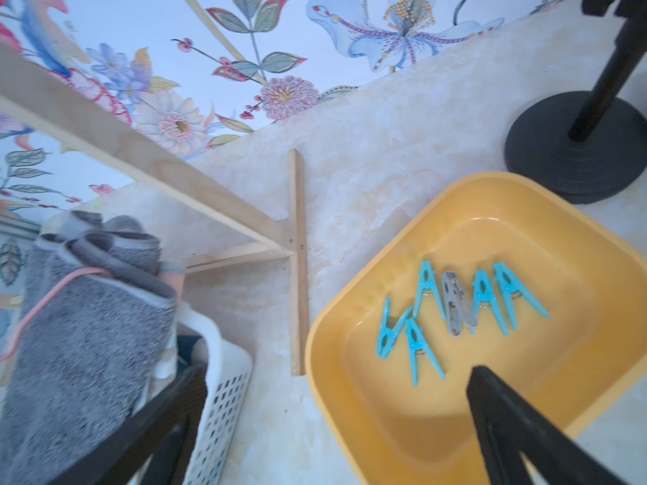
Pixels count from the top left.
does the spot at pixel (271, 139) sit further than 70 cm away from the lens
no
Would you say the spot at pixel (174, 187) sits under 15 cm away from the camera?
no
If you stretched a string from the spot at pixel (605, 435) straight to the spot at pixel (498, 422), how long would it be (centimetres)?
22.0 cm
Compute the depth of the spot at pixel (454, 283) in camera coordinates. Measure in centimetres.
25.7 cm
